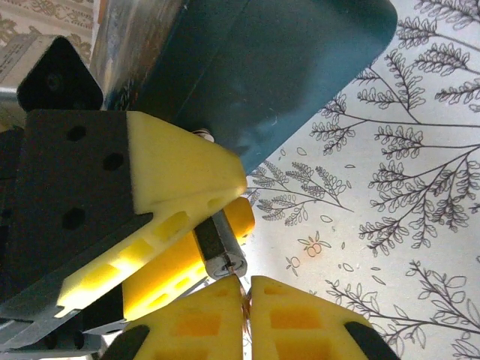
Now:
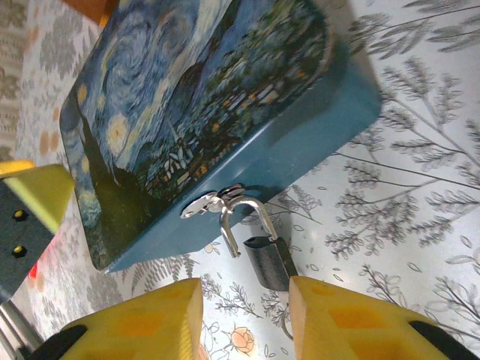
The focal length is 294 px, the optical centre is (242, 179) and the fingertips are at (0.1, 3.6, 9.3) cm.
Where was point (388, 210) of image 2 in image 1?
[438, 184]
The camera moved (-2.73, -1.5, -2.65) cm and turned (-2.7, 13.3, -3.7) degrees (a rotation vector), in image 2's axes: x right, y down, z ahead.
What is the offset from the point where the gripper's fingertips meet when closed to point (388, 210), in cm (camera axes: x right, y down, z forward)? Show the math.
In image 1: (438, 184)
Lens distortion: small
With the camera's turn undone = (438, 184) rotated by (2.7, -13.3, 3.7) degrees = (351, 179)
Disparity in x = 351 − 388 = -37 px
Pixels from centre = 351 − 242 = 109 px
Depth = (focal length × move right − pixels from centre × move ahead) ÷ disparity = (294 × (-2.73) − 109 × (-2.65)) ÷ (-37) = (-802.62 − (-288.85)) ÷ (-37) = -513.77 ÷ (-37) = 13.9 cm
Right of the camera = (x − centre x) × depth ÷ focal length = (388 − 242) × 13.9 ÷ 294 = 6.9 cm
Down from the camera = (y − centre y) × depth ÷ focal length = (210 − 179) × 13.9 ÷ 294 = 1.5 cm
From the fingertips = (right, down, depth) − fingertips = (6.9, 1.5, 13.9) − (0.1, 3.6, 9.3) = (6.8, -2.1, 4.6) cm
Between the fingers? no
